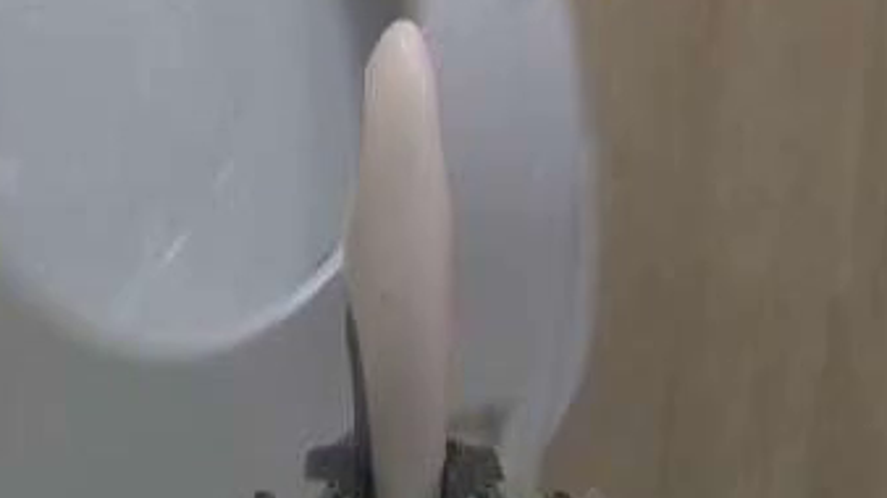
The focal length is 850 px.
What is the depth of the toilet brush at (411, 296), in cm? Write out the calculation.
Actual size ~ 2.0 cm
Edge pixels: (350, 296), (452, 296)
Apparent size = 452 - 350 = 102 px
Depth = focal length * actual size / apparent size = 850 * 2.0 / 102 = 16.7 cm
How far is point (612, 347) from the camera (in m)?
0.699
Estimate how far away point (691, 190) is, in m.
0.646
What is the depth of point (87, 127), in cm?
32.6
